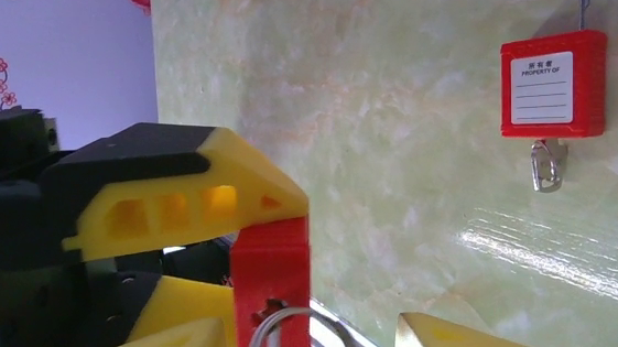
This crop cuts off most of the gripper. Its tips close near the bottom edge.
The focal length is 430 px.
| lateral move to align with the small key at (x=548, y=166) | Right: 11 cm |
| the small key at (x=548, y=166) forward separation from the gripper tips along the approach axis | 11 cm |
